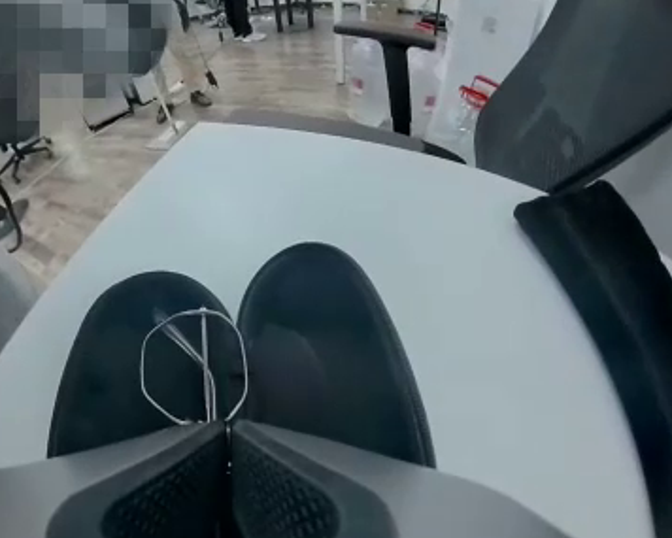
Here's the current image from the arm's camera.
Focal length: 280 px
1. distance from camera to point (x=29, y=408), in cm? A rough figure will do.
9 cm.
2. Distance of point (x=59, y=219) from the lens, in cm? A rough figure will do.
107 cm.
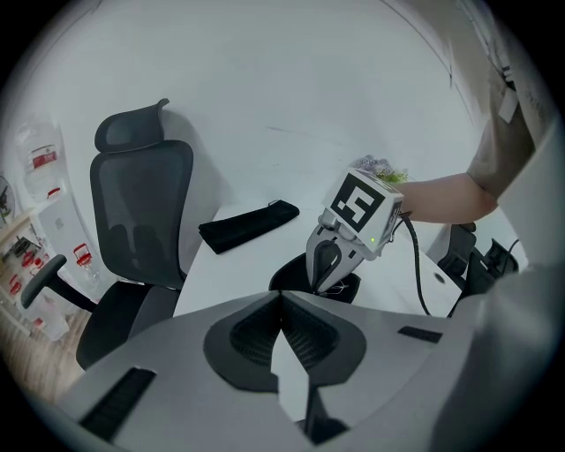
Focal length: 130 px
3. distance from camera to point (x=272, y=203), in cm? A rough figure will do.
56 cm.
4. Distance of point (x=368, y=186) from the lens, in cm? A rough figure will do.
13 cm.
